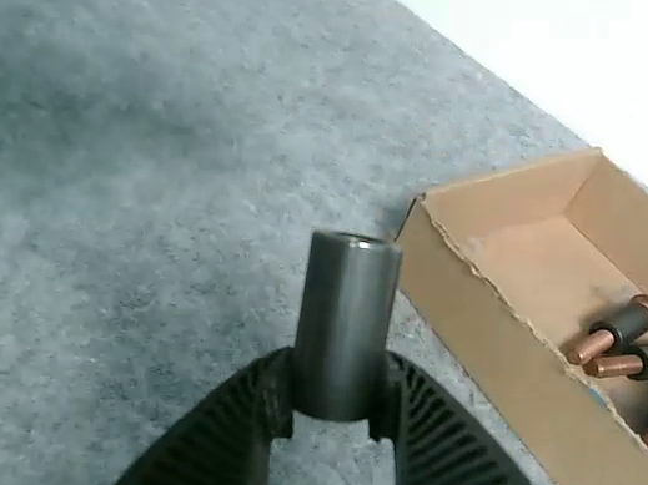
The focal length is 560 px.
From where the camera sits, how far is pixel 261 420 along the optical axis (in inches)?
4.12

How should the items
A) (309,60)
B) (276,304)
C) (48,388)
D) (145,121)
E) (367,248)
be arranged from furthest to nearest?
1. (309,60)
2. (145,121)
3. (276,304)
4. (48,388)
5. (367,248)

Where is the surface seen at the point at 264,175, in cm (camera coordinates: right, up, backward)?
(-3.4, 3.8, -32.6)

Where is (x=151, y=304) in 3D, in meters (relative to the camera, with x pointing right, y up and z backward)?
(-0.071, -0.026, -0.240)

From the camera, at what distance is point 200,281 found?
25.7 cm

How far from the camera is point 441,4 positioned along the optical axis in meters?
0.522

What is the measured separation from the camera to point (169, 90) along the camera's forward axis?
1.166 feet

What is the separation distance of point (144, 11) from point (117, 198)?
0.200 m

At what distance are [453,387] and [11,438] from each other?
6.76 inches

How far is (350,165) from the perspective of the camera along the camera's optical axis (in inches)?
14.29

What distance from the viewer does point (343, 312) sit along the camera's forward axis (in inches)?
4.41

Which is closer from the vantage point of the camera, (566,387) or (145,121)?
(566,387)

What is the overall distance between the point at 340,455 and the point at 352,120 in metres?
0.253

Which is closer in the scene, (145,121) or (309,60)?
(145,121)

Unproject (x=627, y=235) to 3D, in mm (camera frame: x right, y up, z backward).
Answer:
(181, 5, -325)

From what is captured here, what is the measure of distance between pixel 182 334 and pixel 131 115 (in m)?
0.150

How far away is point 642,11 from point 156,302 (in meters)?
0.388

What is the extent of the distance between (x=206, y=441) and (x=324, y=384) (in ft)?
0.090

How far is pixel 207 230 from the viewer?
281 mm

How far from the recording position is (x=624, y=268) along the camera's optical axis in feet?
1.083

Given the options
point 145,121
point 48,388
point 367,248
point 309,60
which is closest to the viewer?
point 367,248

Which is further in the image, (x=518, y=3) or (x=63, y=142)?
(x=518, y=3)

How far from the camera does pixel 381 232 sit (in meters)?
0.324
